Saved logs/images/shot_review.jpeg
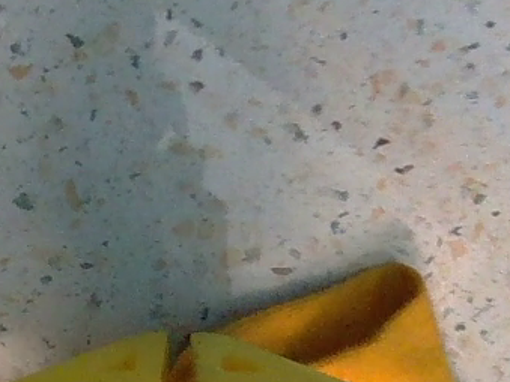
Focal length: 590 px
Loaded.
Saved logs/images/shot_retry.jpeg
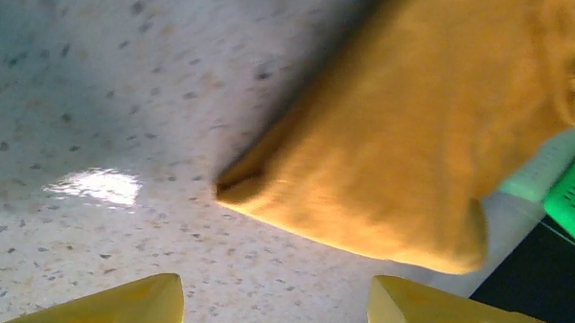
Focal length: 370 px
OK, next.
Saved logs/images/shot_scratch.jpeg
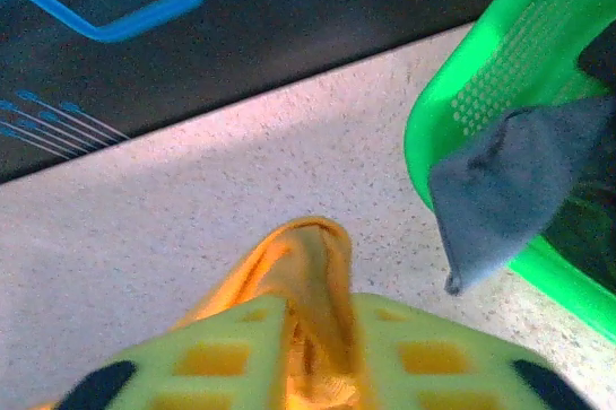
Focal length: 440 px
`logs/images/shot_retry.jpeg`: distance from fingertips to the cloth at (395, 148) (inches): 3.0
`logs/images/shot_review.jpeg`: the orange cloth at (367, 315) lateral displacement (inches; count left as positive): -1.3
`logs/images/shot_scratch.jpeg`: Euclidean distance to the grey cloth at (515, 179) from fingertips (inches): 8.7
